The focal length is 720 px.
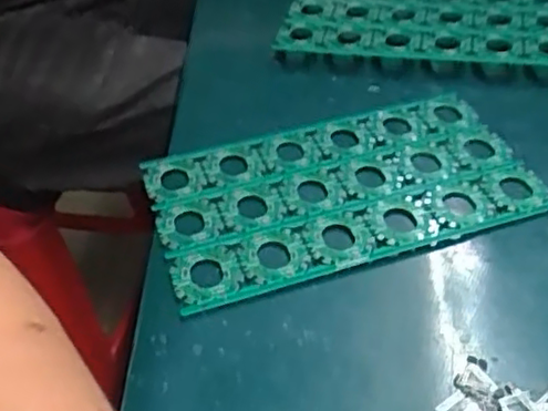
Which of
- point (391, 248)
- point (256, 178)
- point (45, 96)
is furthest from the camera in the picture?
point (45, 96)

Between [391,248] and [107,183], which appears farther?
[107,183]

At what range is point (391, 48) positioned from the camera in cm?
52.6

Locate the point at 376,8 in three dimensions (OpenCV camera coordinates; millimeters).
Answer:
(82, -156, 565)

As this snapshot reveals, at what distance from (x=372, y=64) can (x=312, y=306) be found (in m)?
0.240

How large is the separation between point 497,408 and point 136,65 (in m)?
0.523

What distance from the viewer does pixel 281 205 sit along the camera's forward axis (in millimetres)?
389

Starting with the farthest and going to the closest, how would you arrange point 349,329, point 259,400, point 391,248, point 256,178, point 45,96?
point 45,96 > point 256,178 > point 391,248 > point 349,329 > point 259,400

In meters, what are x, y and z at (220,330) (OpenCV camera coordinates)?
(-0.024, 0.057, 0.329)

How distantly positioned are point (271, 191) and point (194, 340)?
0.353ft

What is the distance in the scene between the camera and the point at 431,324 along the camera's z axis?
0.322 metres

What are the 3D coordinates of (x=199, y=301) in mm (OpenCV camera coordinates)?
(-35, 45, 340)

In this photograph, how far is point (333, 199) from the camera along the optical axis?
391mm

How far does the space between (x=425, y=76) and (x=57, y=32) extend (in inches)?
17.15

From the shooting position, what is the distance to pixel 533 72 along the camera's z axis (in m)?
0.492

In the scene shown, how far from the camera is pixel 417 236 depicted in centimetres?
36.5

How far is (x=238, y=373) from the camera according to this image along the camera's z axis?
0.309m

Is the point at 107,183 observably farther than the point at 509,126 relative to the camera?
Yes

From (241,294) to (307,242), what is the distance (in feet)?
0.151

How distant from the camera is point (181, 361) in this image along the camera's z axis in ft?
1.038

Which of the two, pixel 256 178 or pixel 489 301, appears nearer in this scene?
pixel 489 301

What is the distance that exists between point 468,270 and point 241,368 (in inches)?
4.74

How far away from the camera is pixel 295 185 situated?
1.322 ft
